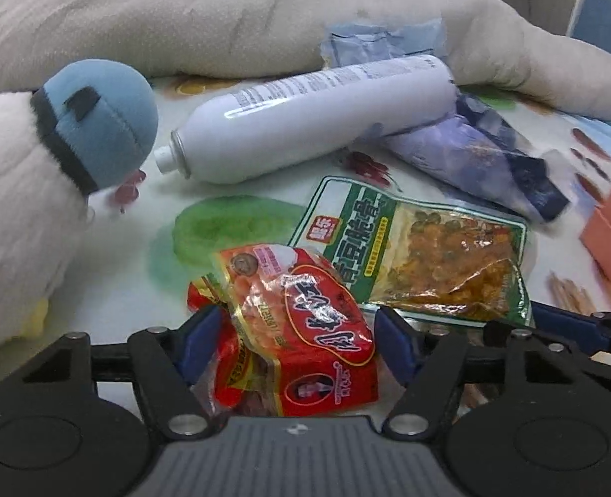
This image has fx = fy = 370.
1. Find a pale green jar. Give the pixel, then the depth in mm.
not in the image
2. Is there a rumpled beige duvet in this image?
yes
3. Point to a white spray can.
[304, 117]
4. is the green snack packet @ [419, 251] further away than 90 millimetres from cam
yes
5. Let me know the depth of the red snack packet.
136 millimetres
